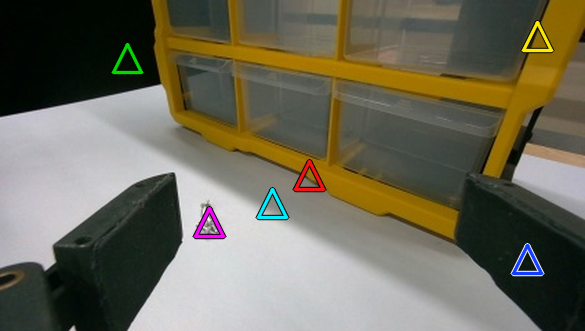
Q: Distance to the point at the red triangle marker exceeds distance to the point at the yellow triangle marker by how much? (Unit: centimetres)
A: 13.8
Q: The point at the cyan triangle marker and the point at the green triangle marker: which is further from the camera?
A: point at the green triangle marker
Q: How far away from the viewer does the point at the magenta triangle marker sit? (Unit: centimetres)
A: 24.3
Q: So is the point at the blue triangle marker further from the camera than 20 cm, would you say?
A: no
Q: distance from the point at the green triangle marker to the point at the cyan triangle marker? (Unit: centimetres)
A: 98.8
